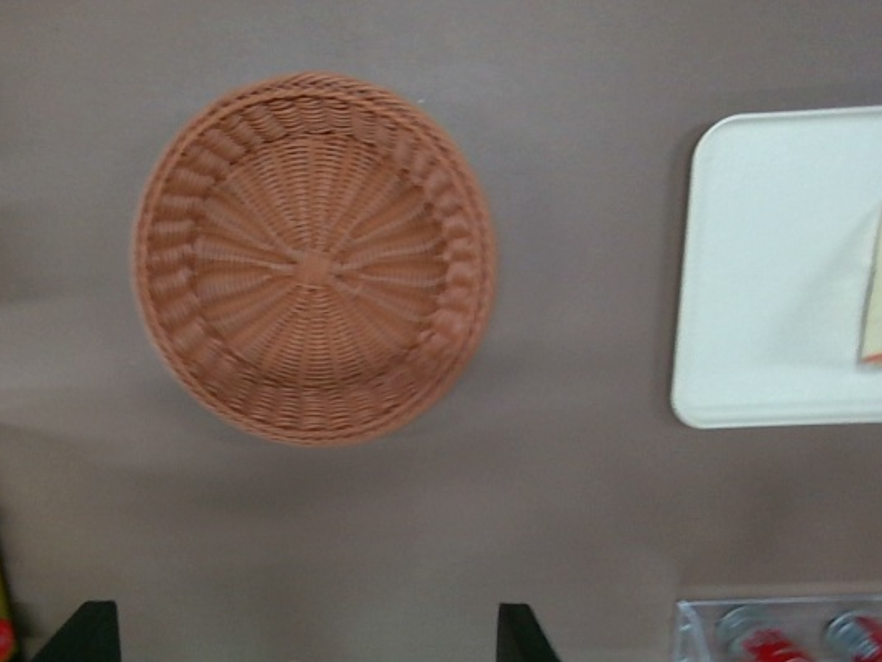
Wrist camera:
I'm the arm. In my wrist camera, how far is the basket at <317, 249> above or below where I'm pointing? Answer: Up 12.0 cm.
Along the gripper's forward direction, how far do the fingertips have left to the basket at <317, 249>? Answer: Roughly 41.5 cm.
